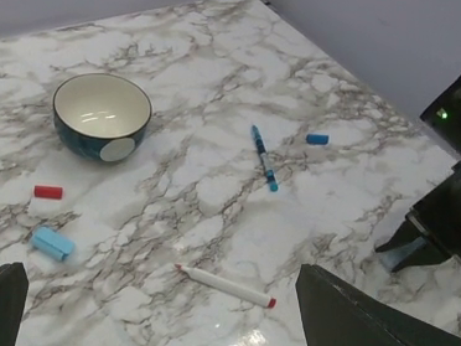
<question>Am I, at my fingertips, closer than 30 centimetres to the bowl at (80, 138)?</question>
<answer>nope</answer>
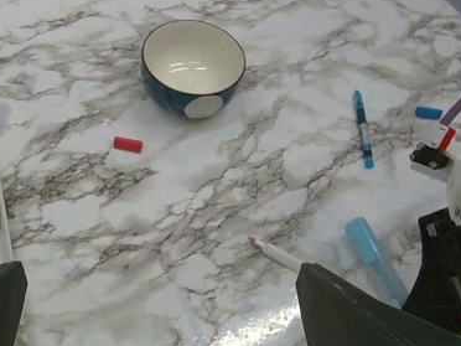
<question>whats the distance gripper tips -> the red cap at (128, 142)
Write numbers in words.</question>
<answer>thirty-nine centimetres</answer>
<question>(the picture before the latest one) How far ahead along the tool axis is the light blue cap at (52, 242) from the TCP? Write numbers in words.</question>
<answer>twenty-one centimetres</answer>
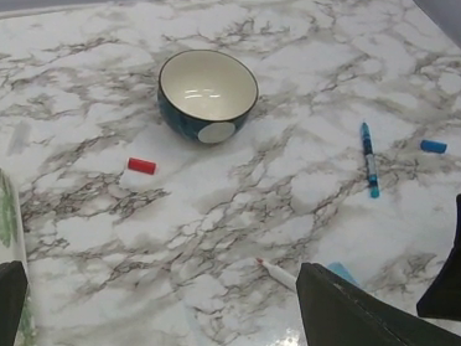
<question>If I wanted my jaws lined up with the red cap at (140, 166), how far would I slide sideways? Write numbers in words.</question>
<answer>left four centimetres</answer>
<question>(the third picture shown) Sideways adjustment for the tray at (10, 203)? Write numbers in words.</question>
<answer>left seventeen centimetres</answer>
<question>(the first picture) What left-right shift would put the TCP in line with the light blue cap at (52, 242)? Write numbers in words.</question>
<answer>left twelve centimetres</answer>
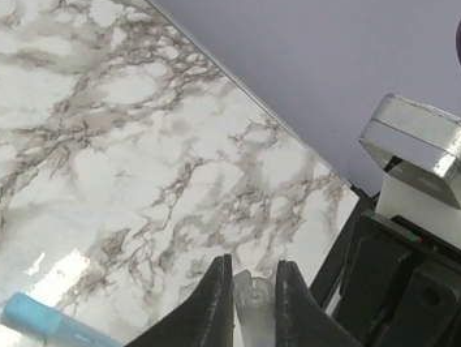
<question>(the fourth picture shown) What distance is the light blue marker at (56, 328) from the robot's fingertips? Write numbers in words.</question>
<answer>thirty-six centimetres</answer>
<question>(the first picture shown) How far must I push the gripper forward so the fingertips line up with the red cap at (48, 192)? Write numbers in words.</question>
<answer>twenty-eight centimetres</answer>
